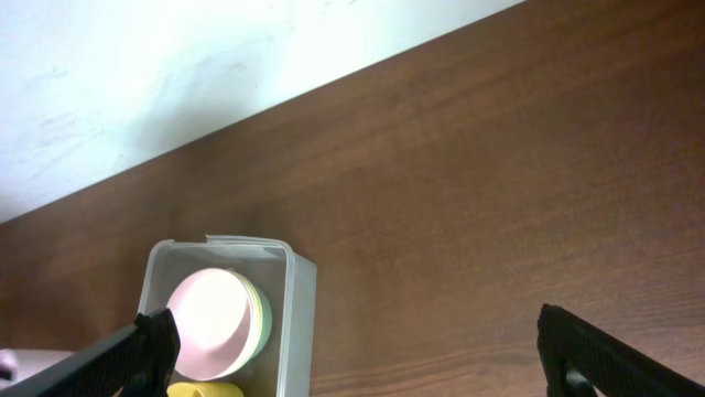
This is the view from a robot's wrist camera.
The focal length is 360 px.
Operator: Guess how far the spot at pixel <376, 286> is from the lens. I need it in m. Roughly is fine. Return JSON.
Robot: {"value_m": 0.43}
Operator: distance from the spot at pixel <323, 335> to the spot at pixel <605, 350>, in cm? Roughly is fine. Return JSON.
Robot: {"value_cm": 39}
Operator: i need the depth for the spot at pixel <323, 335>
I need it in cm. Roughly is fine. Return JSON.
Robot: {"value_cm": 43}
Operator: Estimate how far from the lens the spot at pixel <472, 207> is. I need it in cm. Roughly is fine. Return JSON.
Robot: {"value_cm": 42}
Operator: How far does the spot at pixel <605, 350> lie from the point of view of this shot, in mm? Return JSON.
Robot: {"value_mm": 71}
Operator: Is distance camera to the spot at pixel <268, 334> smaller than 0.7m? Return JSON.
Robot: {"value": true}
